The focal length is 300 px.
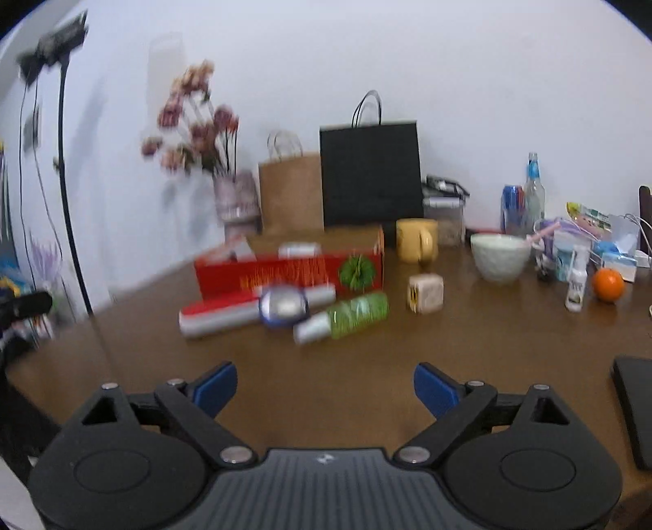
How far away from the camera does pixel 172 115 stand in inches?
24.85

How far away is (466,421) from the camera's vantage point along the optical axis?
68mm

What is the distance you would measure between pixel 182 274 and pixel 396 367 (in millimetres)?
611

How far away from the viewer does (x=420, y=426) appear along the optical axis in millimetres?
218

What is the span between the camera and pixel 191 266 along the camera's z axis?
2.507 ft

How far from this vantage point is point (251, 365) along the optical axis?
0.321 metres

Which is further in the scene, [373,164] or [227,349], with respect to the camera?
[373,164]

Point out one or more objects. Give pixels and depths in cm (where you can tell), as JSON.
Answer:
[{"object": "red cardboard box", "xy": [285, 275]}, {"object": "yellow mug", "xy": [418, 239], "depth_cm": 61.0}, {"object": "white bowl", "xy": [499, 257], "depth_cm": 45.1}, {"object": "green bottle", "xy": [346, 316], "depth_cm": 36.3}, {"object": "small beige cube", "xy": [425, 292], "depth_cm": 39.4}]

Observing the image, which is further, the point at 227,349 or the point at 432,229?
the point at 432,229

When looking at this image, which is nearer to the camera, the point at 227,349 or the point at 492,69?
the point at 227,349

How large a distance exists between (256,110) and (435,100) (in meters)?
0.538

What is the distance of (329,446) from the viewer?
209 millimetres

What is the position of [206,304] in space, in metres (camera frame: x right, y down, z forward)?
(-0.176, 0.016, 0.417)

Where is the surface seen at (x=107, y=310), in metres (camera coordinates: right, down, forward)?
(-0.462, 0.036, 0.515)

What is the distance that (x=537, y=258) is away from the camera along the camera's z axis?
0.571m

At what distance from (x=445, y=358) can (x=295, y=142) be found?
77.4 cm

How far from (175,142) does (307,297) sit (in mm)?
886

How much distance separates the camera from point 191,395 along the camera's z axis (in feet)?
0.300
